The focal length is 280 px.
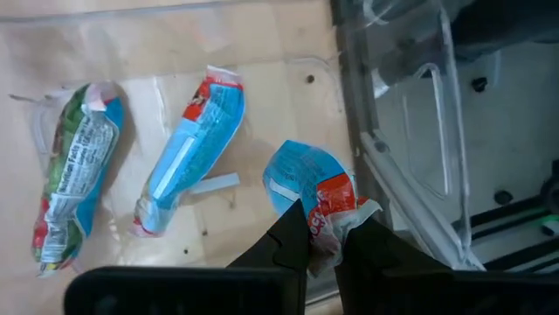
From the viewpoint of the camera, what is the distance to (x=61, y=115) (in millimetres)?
170

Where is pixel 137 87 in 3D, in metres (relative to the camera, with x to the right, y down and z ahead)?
(-0.104, -0.053, 0.201)

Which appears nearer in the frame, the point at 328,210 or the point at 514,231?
the point at 328,210

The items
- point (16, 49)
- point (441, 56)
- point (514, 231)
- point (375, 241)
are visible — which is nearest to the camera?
point (375, 241)

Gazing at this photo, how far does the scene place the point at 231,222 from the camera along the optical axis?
0.225m

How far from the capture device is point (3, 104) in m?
0.182

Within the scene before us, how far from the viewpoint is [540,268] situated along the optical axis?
273mm

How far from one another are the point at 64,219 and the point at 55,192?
0.017 meters

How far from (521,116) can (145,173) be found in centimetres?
175.7

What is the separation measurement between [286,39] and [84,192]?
181 millimetres

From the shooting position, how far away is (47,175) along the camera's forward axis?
0.550 feet

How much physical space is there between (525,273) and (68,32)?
0.254 metres

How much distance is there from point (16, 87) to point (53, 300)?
14.6cm

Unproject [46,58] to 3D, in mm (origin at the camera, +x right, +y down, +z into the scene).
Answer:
(-157, -68, 187)

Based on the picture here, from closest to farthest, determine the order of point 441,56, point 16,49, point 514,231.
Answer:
point 441,56
point 16,49
point 514,231

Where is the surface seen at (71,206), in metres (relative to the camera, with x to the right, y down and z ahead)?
(-0.129, 0.028, 0.171)

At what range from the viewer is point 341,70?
24.2cm

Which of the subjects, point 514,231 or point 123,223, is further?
point 514,231

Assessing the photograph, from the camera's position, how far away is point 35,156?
0.187 meters

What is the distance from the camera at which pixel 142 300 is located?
36mm

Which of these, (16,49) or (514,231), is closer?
(16,49)

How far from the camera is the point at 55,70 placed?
188 millimetres
